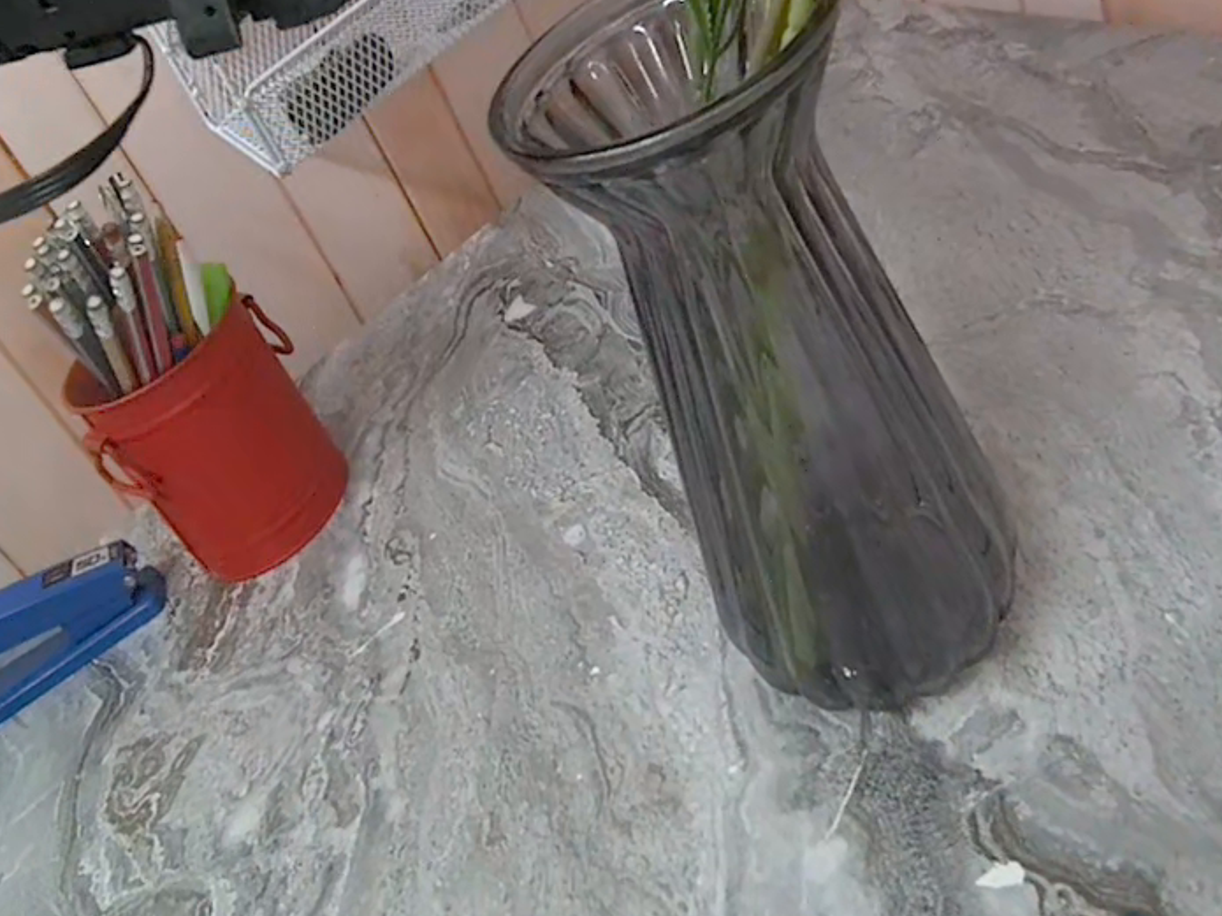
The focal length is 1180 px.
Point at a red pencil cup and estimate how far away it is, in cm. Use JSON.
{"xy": [210, 440], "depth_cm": 55.3}
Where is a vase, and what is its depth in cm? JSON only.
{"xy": [843, 491], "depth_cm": 33.8}
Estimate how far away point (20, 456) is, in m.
0.71
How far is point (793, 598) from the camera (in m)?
0.36
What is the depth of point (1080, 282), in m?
0.49
